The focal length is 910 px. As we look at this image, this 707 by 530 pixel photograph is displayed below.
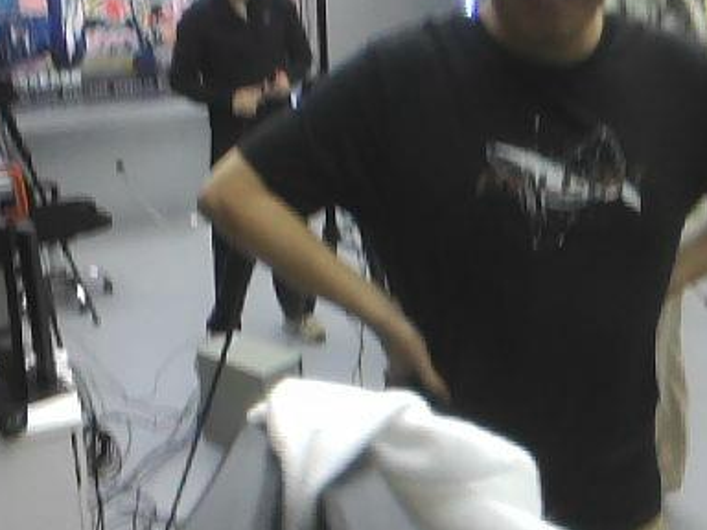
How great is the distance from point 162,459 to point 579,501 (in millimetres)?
1923

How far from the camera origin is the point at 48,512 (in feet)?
6.285

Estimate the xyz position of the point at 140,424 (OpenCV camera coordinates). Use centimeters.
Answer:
(-71.9, 54.0, 305.2)

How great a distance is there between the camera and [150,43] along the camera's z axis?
16.144 ft

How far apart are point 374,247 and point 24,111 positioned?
4143 millimetres

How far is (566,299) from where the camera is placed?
1019 mm

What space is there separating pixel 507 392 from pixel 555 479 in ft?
0.438

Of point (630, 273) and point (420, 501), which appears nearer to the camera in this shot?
point (420, 501)

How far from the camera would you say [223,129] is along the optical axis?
3122mm

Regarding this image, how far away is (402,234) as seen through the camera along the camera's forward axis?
1.043 m

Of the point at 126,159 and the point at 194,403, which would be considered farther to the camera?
the point at 126,159

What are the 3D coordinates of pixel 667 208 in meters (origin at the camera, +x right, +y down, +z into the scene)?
(0.335, -0.061, 1.006)

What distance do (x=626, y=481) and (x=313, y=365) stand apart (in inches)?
96.38

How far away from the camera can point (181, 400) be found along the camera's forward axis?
3206 mm

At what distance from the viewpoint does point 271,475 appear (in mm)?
101

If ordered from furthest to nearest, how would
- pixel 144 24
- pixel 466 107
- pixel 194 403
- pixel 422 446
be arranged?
pixel 144 24 > pixel 194 403 > pixel 466 107 > pixel 422 446

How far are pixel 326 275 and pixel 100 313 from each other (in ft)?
10.361

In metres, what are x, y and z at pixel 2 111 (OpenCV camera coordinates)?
(-1.341, -0.589, 3.409)

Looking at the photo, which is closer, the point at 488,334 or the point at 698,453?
the point at 488,334

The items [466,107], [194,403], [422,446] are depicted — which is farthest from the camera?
[194,403]

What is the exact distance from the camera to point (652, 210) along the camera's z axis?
996 mm

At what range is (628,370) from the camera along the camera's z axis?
1.081 meters

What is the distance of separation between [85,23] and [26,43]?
1.069 ft
